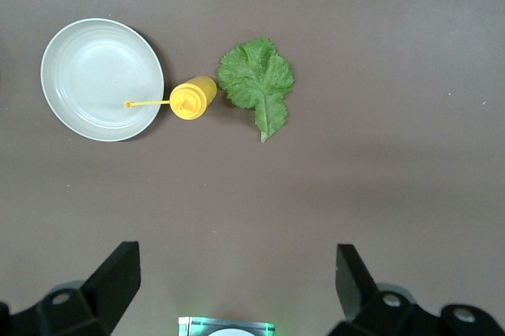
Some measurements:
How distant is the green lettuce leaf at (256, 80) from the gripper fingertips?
41.5 centimetres
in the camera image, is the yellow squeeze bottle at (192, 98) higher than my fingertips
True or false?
True
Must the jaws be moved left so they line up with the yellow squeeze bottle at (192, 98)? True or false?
True
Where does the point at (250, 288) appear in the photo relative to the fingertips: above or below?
Below
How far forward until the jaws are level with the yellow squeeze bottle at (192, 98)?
26.6 centimetres
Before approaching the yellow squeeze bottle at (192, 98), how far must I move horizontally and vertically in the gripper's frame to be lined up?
7.5 centimetres to the left, then 6.9 centimetres up
